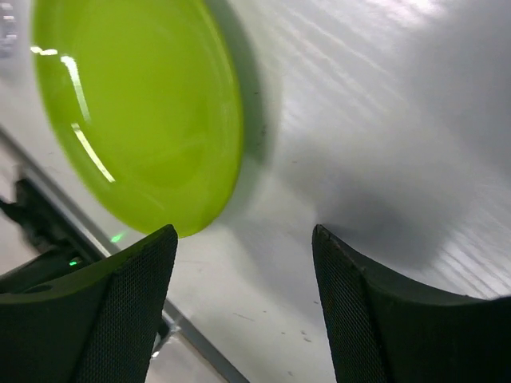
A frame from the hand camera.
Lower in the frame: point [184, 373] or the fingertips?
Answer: point [184, 373]
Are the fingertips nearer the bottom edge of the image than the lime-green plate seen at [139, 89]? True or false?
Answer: true
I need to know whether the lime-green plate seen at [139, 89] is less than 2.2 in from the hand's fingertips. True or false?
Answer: false
